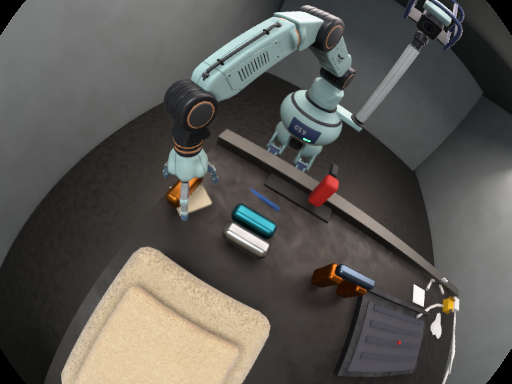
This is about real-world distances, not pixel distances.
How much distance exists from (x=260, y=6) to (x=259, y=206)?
351.3cm

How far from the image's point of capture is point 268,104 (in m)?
2.45

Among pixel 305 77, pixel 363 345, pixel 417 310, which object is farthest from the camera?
pixel 305 77

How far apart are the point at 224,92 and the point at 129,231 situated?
47.07 inches

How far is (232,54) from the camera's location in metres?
0.22

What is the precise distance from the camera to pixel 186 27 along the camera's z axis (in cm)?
129.7

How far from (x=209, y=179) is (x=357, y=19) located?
384.9cm

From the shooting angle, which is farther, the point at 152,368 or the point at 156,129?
the point at 156,129

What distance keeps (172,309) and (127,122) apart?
2015 mm

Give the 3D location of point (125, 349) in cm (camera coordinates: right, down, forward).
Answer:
(-20.7, 25.0, 15.2)

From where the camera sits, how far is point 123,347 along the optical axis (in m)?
0.15

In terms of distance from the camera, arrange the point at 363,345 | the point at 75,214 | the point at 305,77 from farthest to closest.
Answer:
the point at 305,77
the point at 75,214
the point at 363,345

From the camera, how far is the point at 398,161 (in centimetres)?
310.5

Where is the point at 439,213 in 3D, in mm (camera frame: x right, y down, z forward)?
(3424, 401, 2107)

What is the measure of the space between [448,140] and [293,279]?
4847 mm

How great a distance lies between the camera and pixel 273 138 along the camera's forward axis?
1.00 meters

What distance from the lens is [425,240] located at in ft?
6.47

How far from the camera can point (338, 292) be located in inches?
17.27

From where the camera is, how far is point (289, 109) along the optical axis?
76.3 centimetres

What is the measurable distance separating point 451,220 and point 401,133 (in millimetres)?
2102

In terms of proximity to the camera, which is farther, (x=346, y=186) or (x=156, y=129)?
(x=346, y=186)

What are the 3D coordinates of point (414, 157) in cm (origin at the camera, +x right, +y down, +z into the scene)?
(370.3, -80.6, 302.2)

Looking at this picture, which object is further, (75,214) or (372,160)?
(372,160)
